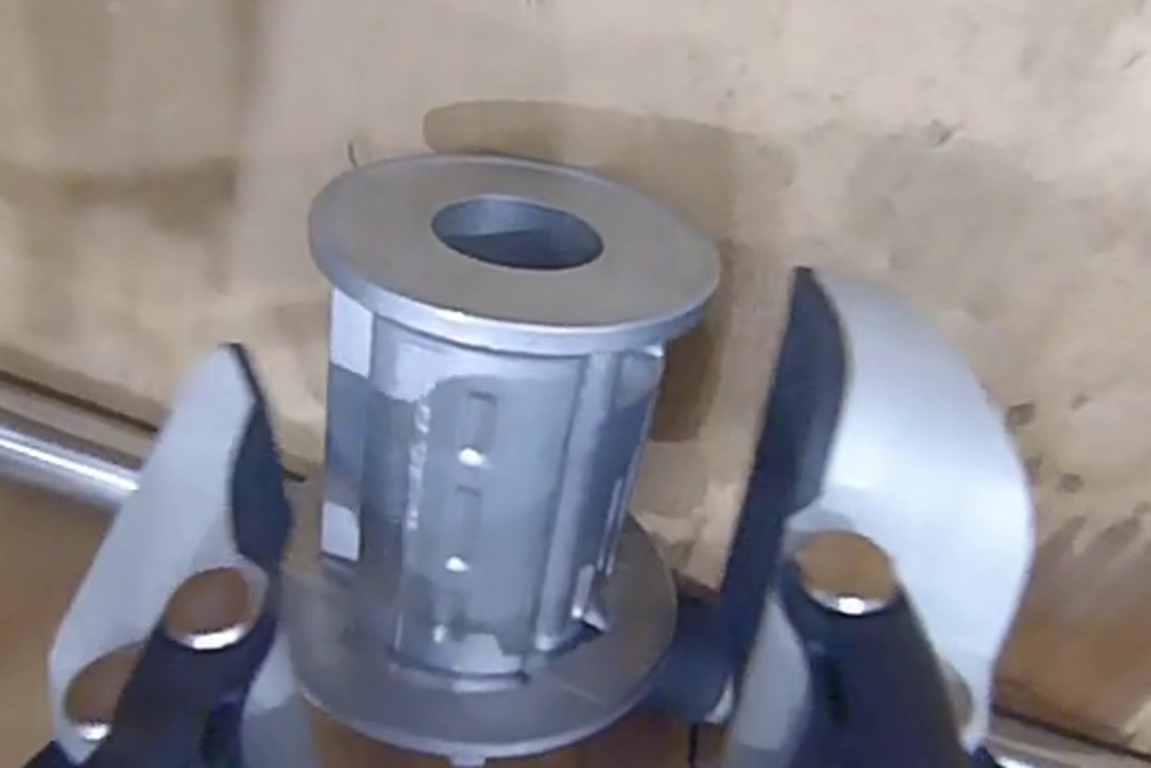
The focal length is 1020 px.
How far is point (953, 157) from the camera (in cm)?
12.7
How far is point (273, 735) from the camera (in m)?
0.084
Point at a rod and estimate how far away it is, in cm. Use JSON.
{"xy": [5, 423], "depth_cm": 16.7}
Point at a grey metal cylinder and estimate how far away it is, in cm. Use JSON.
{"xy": [507, 302], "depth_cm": 10.2}
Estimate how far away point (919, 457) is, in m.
0.097
